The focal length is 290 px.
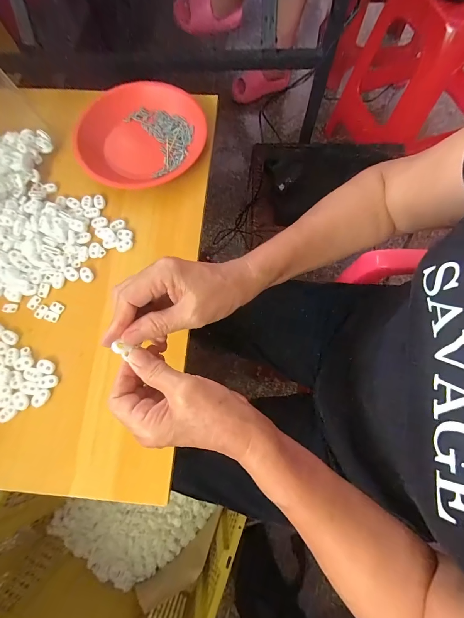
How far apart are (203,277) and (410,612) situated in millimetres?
298

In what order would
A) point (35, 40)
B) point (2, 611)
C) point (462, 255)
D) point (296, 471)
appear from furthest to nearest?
1. point (35, 40)
2. point (2, 611)
3. point (296, 471)
4. point (462, 255)

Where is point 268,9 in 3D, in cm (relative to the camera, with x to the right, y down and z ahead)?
(9.6, -79.1, 77.0)

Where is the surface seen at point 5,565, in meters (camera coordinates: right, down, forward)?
(-0.480, 0.545, 0.620)

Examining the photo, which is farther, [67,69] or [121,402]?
[67,69]

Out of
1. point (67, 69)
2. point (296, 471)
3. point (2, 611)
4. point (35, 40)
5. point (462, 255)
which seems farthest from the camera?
point (67, 69)

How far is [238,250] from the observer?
3.248ft

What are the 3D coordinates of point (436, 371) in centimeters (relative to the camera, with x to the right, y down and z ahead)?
(14.7, 4.5, 21.0)

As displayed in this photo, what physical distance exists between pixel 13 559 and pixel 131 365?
74.5cm

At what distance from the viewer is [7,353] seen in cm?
36.5

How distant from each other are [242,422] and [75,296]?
0.950ft

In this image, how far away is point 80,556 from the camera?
2.253 ft

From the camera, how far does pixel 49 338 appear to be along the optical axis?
14.73 inches

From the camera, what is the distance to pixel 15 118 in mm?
440

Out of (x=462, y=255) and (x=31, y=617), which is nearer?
(x=462, y=255)

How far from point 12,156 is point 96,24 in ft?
1.451

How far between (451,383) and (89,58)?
3.170 ft

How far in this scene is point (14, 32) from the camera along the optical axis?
1.974 ft

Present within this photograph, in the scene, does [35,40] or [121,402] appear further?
[35,40]

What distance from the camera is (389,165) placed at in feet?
1.085

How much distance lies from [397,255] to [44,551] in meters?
0.977

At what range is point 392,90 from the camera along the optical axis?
1069mm

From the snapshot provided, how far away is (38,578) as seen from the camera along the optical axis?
620mm
